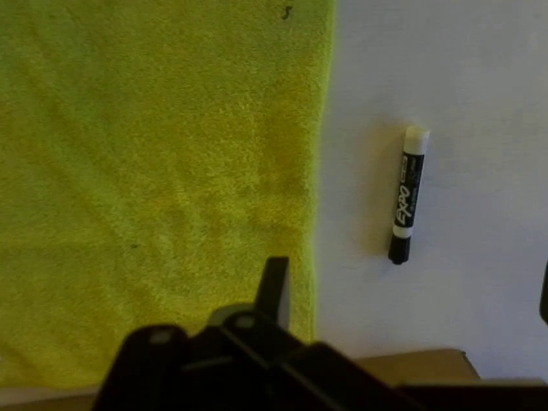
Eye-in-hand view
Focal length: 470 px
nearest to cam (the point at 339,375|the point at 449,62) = point at 339,375
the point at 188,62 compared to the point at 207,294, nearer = point at 188,62
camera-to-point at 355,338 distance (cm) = 45.4
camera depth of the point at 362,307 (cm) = 43.7
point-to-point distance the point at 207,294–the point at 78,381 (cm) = 14.7
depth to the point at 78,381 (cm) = 44.8
